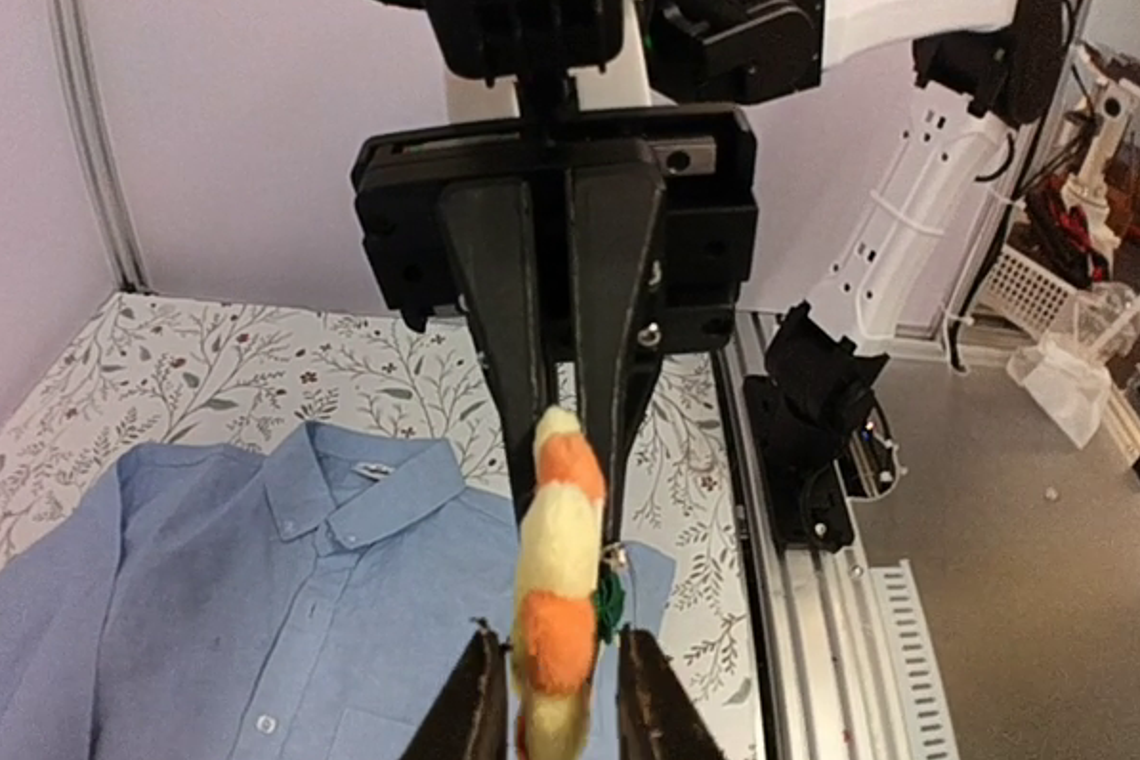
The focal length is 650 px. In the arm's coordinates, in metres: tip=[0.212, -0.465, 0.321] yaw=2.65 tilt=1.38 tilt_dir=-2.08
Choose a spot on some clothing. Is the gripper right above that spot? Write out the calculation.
Clothing: at (243, 619)
Where the gripper would land: (563, 654)
Error right in the picture: about -0.195 m
Error up in the picture: about 0.138 m
Picture right, in the arm's axes = (cos(yaw), sin(yaw)) = (cos(2.65), sin(2.65)) = (-0.882, 0.472)
Picture up, in the arm's axes = (-sin(yaw), cos(yaw)) = (-0.472, -0.882)
Move = error right * picture right + error up * picture up = -0.195 * (-0.882, 0.472) + 0.138 * (-0.472, -0.882) = (0.107, -0.214) m
New position = tip + move = (0.212, -0.465) + (0.107, -0.214) = (0.319, -0.679) m
Length of the move = sqrt(0.107^2 + (-0.214)^2) = 0.239 m
Lined up (within 0.02 m)? 0.239 >= 0.02, so no
